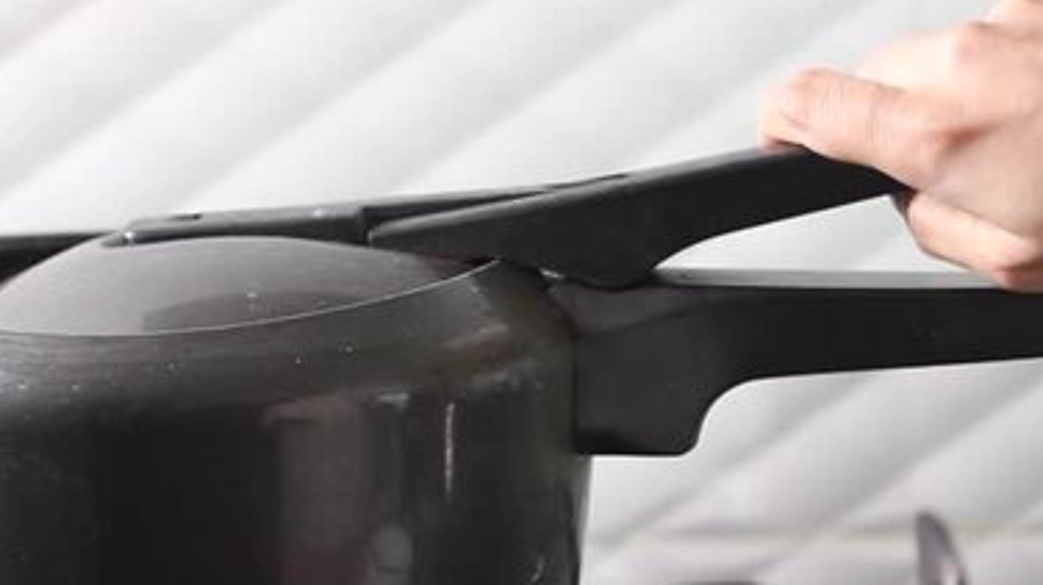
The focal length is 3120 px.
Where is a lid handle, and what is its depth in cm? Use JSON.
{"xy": [636, 212], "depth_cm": 81.3}
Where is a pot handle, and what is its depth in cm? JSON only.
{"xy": [808, 334], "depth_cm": 83.7}
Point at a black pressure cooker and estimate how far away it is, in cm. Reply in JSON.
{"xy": [303, 475], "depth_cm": 76.0}
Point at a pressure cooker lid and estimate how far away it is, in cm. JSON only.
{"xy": [201, 286], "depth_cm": 80.1}
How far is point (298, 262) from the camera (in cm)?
81.9
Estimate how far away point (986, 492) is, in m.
1.19
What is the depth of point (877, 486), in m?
1.19
